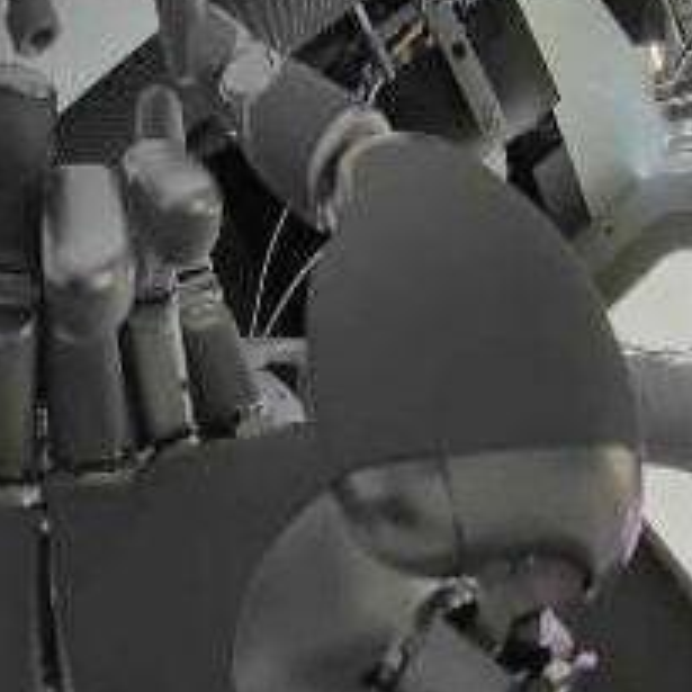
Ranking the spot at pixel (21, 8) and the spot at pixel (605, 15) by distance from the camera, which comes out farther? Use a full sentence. Of the spot at pixel (21, 8) and the spot at pixel (605, 15), the camera is farther from the spot at pixel (605, 15).
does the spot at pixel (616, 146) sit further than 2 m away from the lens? yes
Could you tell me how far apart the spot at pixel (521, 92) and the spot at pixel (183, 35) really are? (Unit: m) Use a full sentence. The spot at pixel (183, 35) lies at a distance from the spot at pixel (521, 92) of about 1.38 m.
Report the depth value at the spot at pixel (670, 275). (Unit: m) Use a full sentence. In camera coordinates, the spot at pixel (670, 275) has a depth of 2.46 m.
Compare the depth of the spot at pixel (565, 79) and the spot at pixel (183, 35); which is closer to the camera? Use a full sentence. Of the spot at pixel (183, 35) and the spot at pixel (565, 79), the one nearer the lens is the spot at pixel (183, 35).
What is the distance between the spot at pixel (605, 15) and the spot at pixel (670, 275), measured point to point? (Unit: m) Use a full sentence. Taking depth into account, the spot at pixel (605, 15) and the spot at pixel (670, 275) are 1.70 m apart.
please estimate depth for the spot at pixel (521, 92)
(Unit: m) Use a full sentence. The scene depth at the spot at pixel (521, 92) is 1.23 m.
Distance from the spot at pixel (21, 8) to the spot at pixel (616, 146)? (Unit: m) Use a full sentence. Going straight from the spot at pixel (616, 146) to the spot at pixel (21, 8) covers 4.16 m.
